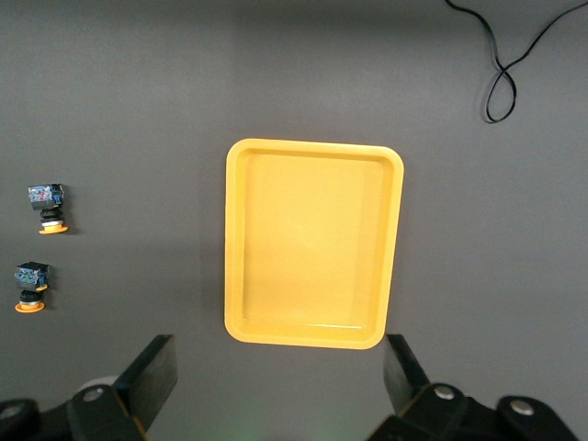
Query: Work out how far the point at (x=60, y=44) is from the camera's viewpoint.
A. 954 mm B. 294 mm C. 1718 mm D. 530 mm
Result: D.
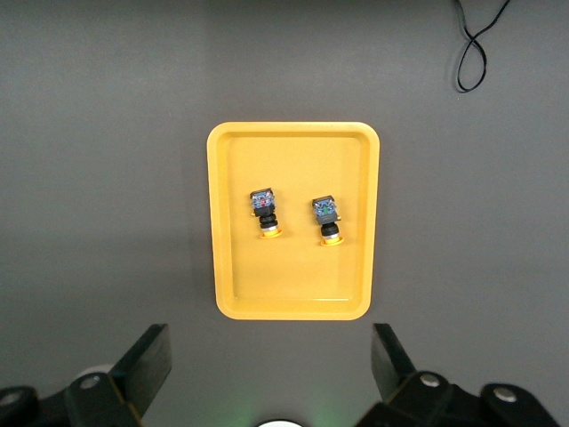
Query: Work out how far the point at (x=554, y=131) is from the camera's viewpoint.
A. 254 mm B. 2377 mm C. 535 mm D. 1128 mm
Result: C.
